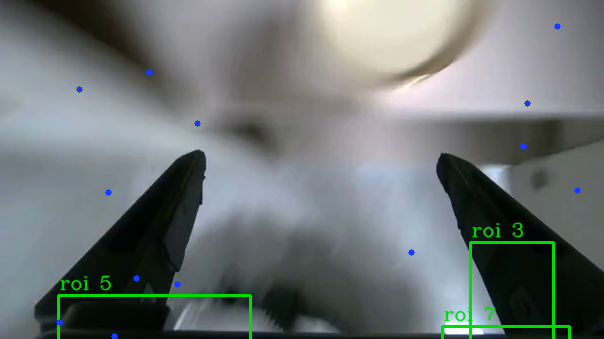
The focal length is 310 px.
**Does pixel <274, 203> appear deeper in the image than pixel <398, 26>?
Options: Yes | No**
Yes

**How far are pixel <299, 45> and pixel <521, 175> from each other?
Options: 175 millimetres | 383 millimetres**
383 millimetres

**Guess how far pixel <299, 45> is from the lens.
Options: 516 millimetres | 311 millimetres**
311 millimetres

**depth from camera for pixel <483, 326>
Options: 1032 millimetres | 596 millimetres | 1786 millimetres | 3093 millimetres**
596 millimetres

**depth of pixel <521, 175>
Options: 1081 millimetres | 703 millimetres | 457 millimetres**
457 millimetres

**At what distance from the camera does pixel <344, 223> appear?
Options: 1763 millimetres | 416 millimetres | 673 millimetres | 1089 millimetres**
673 millimetres

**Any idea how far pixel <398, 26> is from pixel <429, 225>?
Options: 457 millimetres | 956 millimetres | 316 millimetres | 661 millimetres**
457 millimetres

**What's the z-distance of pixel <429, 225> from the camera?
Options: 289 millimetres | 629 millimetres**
629 millimetres

